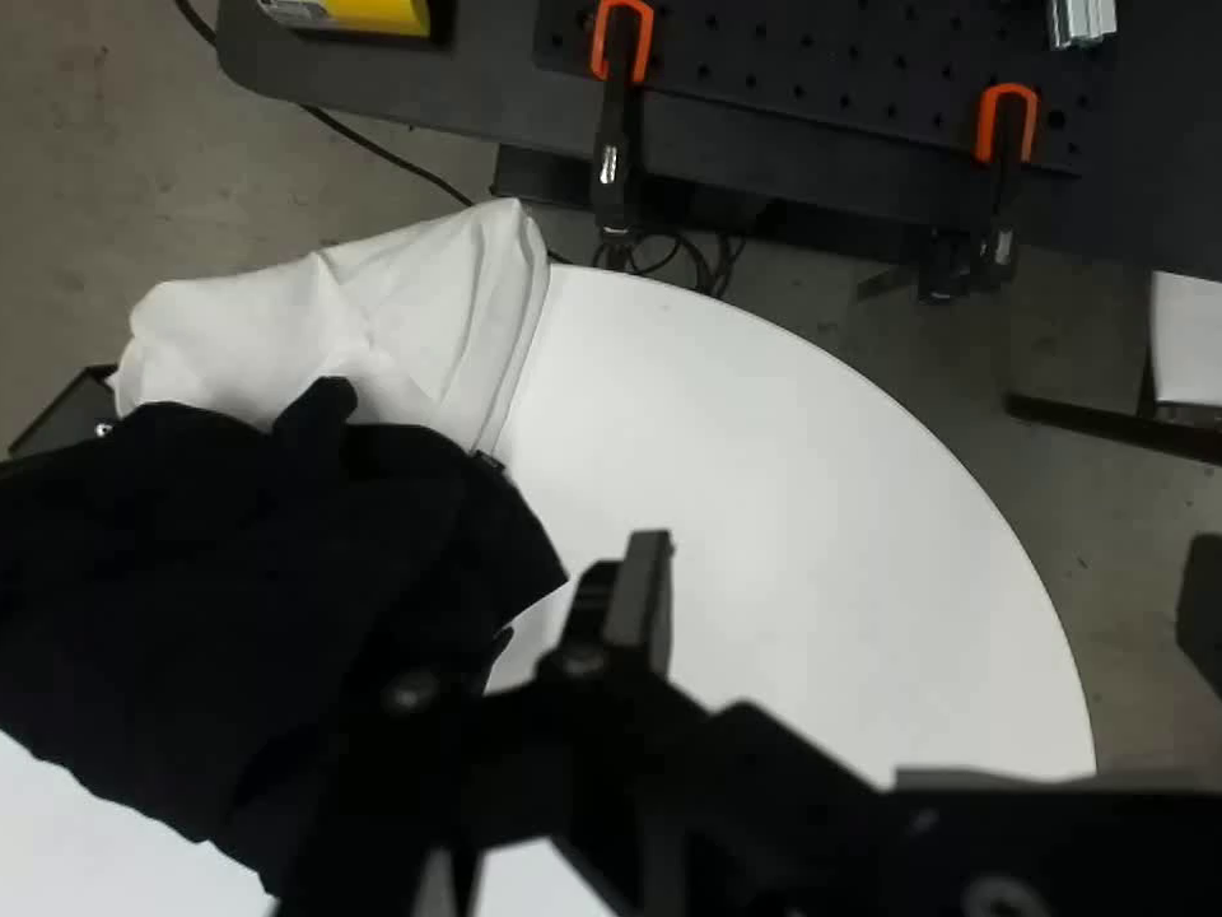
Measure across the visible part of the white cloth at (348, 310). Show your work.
Actual size ≈ 25.6 cm
Opposite edges: (151, 291), (534, 329)
Apparent size = √((534 - 151)² + (329 - 291)²) = 385 px
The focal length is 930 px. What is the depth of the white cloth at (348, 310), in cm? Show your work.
Distance from the camera = focal length · actual size / apparent size = 930 · 25.6 / 385 = 61.8 cm
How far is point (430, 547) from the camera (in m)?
0.496
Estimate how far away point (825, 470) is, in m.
0.651
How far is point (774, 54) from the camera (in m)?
0.515
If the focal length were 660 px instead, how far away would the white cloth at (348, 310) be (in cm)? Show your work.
Distance from the camera = focal length · actual size / apparent size = 660 · 25.6 / 385 = 43.9 cm
